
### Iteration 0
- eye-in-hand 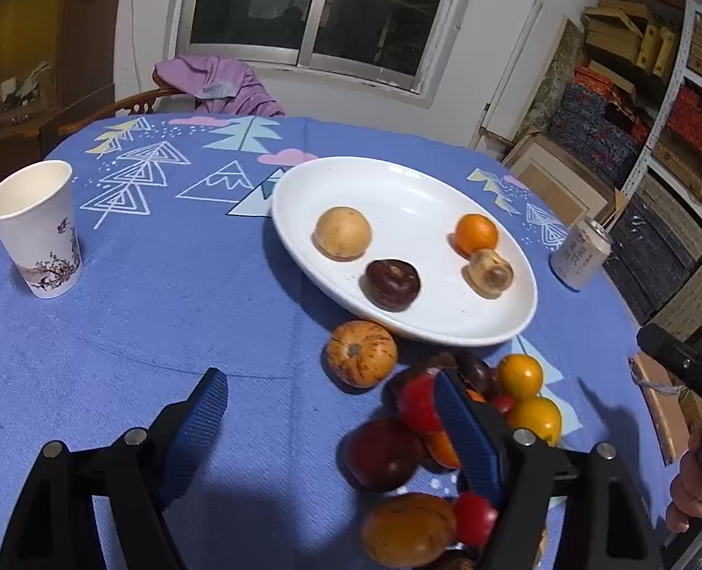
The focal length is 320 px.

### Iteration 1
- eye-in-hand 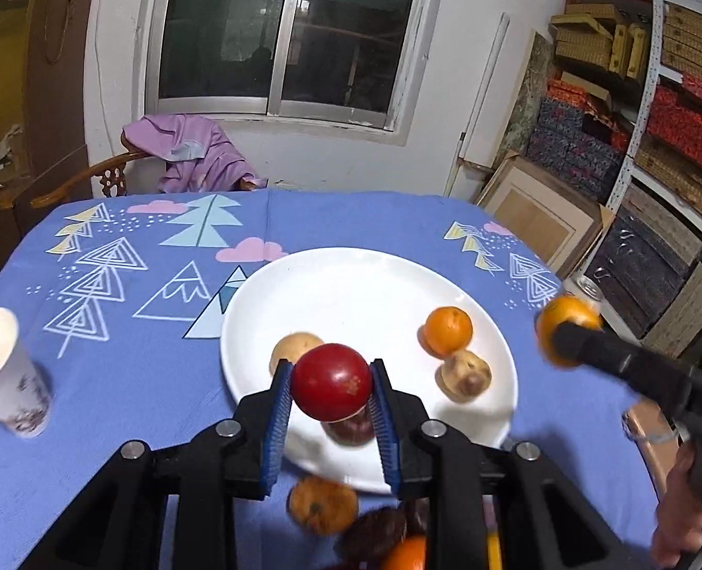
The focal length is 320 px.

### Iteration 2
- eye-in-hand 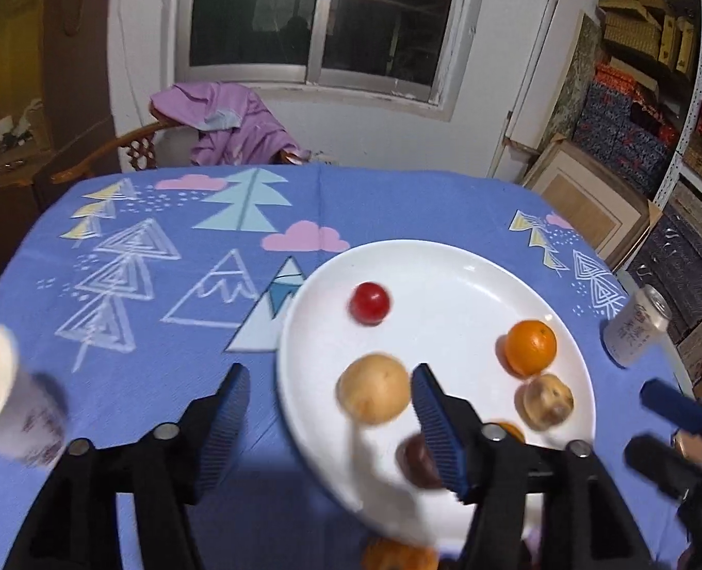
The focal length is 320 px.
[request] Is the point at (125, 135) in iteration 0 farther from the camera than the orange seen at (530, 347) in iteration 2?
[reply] yes
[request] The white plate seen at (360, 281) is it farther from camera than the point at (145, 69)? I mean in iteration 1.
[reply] no
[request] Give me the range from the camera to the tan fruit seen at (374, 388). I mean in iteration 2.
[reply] 17.6 cm
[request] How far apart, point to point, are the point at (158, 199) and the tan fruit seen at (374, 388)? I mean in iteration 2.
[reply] 33.5 cm
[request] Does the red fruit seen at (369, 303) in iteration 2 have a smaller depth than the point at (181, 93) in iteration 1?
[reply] yes
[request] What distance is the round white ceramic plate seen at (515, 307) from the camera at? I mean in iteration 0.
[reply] 25.3 cm
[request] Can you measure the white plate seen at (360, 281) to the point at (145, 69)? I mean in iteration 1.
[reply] 130.6 cm
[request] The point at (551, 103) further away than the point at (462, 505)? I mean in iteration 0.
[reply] yes
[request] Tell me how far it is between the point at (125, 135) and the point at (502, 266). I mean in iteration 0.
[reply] 50.4 cm
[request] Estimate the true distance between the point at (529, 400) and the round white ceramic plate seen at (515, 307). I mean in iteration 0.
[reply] 11.4 cm
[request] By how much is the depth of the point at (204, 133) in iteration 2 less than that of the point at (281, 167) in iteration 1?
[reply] 43.9 cm
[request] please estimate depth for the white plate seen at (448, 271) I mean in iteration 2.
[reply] 29.3 cm
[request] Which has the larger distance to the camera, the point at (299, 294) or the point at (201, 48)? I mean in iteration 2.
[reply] the point at (201, 48)
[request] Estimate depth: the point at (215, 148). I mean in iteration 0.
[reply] 35.3 cm
